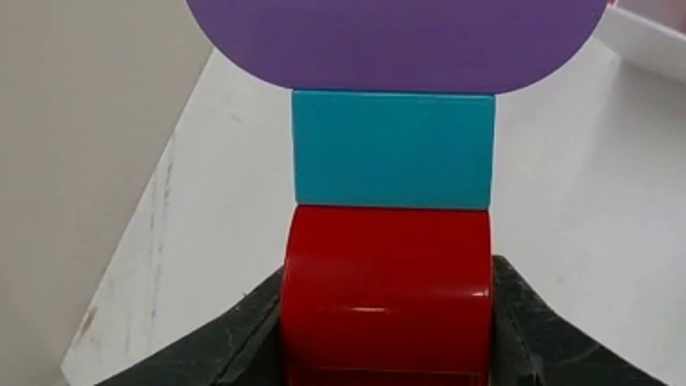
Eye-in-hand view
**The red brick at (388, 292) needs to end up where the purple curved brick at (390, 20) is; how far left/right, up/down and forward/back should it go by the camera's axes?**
right: 0.0 centimeters, up: 4.0 centimeters and back: 0.4 centimeters

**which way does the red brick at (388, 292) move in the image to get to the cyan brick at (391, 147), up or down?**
up

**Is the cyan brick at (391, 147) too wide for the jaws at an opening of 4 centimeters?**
nope

